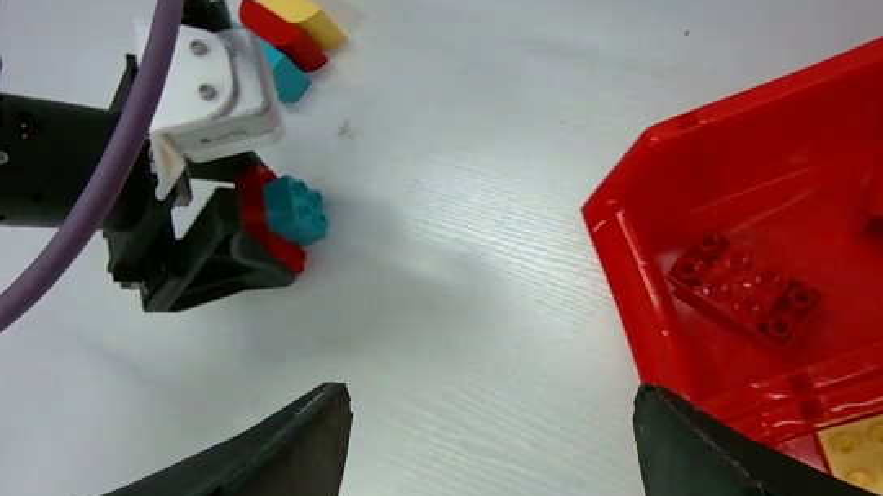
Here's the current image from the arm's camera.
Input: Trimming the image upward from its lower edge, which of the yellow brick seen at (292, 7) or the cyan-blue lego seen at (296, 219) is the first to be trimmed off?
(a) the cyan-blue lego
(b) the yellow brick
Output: a
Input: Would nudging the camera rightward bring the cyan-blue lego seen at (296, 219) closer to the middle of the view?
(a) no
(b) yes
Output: a
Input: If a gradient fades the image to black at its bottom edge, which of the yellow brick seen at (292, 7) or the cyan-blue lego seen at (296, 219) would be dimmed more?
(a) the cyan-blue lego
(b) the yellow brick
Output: a
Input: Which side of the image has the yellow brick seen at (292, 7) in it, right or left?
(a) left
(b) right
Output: a
